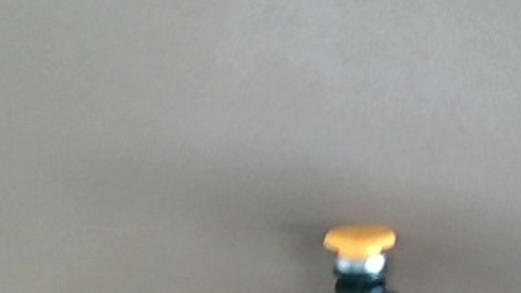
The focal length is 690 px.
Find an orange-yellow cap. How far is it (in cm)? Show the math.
Location: (352, 242)
Opposite edges: (323, 242), (393, 242)
Span in the image = 393 - 323 = 70 px
Physical span ≈ 3.7 cm
Distance from the camera = focal length × physical span / span in the image = 690 × 3.7 / 70 = 36.5 cm
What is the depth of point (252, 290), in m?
0.405
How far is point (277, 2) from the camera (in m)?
0.385
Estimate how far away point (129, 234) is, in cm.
40.7
